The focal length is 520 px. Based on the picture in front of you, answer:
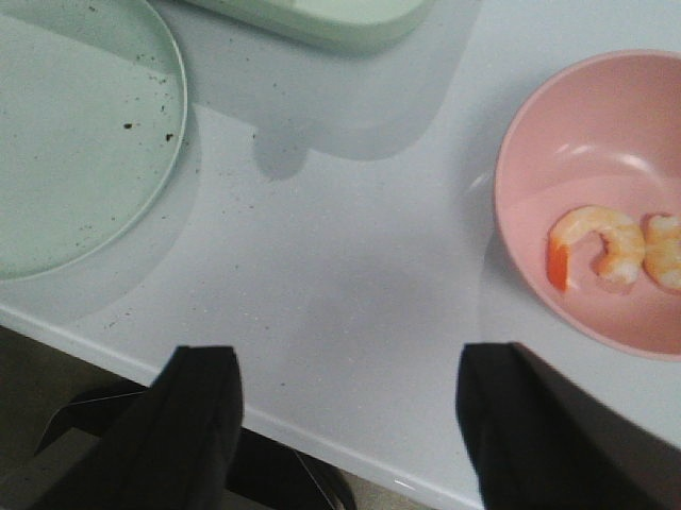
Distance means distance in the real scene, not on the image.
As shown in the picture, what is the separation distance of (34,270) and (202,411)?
233 mm

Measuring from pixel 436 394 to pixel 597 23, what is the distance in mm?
229

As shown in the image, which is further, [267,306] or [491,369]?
[267,306]

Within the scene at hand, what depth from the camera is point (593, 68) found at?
237mm

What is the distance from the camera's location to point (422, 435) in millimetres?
261

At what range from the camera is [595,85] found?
247mm

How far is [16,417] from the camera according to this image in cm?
94.6

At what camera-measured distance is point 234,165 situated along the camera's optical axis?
0.294 metres

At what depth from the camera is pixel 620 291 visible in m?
0.262

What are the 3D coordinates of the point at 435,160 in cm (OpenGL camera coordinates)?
(5.5, 4.5, -29.1)

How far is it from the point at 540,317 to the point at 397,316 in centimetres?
7.3

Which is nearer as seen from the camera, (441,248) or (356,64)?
(441,248)

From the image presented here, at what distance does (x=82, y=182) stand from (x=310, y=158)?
0.412 ft

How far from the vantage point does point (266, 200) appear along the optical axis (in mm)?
289

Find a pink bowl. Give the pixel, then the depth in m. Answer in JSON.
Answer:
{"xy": [596, 118], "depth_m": 0.264}

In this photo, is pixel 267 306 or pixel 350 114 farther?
pixel 350 114

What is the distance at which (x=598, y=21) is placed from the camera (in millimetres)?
304

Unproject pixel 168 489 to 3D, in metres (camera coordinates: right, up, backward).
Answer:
(-0.023, -0.034, -0.073)
